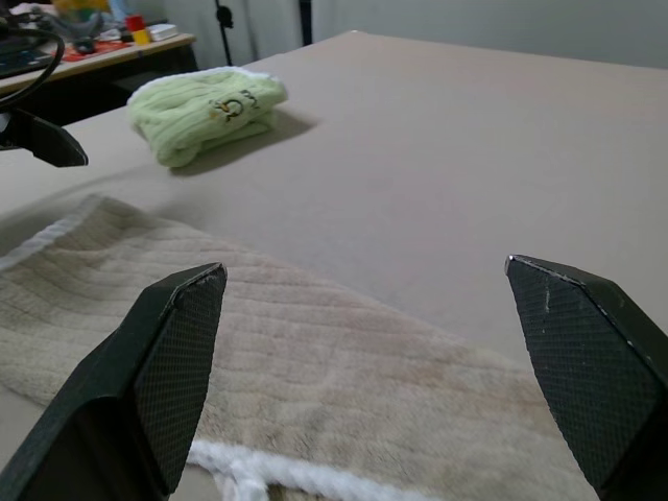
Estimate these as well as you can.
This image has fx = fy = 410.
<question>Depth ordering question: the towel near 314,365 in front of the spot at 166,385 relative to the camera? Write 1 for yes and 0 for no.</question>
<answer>0</answer>
